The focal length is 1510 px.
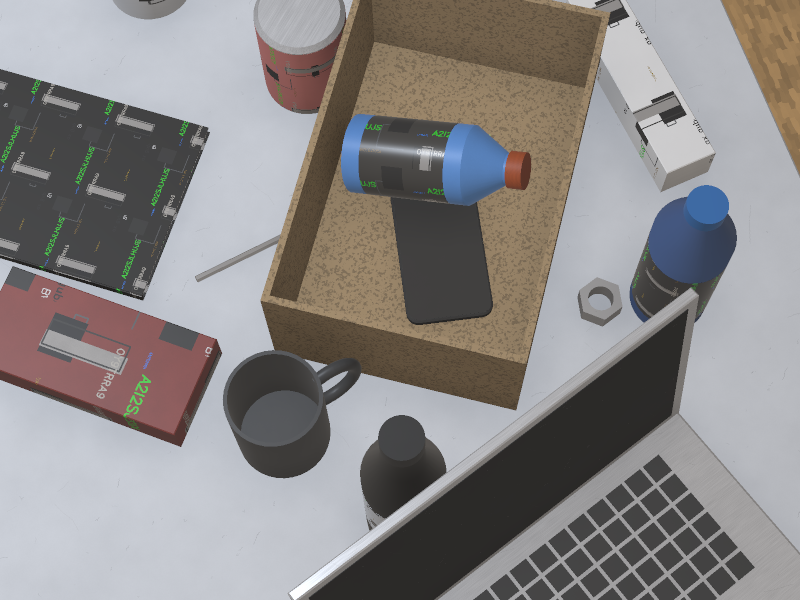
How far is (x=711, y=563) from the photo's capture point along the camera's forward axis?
1.143m

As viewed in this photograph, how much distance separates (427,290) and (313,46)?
0.216 meters

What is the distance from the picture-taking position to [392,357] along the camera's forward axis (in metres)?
1.154

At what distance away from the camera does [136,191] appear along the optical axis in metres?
1.261

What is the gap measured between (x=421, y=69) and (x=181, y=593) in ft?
1.598

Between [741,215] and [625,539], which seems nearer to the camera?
[625,539]

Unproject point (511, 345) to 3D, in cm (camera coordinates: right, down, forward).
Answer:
(9.0, 3.7, 121.7)

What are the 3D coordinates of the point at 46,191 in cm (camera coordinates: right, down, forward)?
(-29.6, -9.1, 126.2)

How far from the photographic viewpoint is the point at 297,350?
1200mm

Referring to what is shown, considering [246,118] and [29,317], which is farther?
[246,118]

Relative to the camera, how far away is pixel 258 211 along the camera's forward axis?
4.147 ft

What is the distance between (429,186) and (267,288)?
0.167m

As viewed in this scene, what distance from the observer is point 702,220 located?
105.7cm

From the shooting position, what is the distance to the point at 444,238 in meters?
1.241

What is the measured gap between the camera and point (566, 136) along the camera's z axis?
128.1 cm

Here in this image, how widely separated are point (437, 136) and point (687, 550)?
373 millimetres
